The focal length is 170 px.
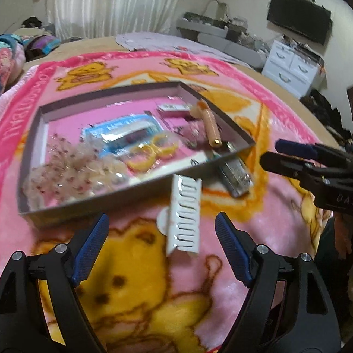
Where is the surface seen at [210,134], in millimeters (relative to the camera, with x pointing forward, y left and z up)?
(224, -47, 58)

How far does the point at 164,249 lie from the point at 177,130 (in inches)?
7.01

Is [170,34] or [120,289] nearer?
[120,289]

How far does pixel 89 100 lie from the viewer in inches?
10.25

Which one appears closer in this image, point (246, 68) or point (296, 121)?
point (296, 121)

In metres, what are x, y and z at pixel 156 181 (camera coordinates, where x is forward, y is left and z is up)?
(0.156, 0.019, -0.005)

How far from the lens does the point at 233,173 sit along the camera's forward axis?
0.198 meters

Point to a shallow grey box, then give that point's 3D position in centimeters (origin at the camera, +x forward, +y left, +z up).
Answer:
(117,199), at (14.9, 5.5, -2.2)

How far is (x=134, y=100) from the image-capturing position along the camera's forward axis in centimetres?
30.9

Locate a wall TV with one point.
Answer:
(300, 16)

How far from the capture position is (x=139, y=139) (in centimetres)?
22.0

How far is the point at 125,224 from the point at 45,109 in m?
0.260

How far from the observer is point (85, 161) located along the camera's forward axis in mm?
163

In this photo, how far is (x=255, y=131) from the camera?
32.5cm

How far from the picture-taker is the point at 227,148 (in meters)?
0.259

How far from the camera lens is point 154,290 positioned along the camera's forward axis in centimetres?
12.3

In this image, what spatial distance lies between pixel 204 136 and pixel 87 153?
0.520ft

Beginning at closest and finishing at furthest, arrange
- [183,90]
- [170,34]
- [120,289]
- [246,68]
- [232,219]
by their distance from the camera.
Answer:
1. [120,289]
2. [232,219]
3. [183,90]
4. [246,68]
5. [170,34]

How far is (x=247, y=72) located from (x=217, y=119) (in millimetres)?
701
